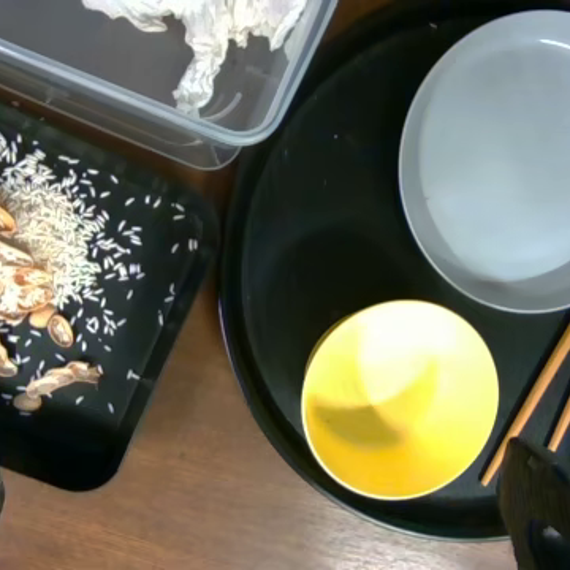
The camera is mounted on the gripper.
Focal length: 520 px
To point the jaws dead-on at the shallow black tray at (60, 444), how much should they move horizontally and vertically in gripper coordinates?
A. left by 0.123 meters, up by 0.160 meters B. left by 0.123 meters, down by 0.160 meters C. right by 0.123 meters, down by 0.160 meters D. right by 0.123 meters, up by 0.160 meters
B. left by 0.123 meters, down by 0.160 meters
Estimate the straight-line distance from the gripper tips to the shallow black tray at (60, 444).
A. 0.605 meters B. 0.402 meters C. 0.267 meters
C. 0.267 meters
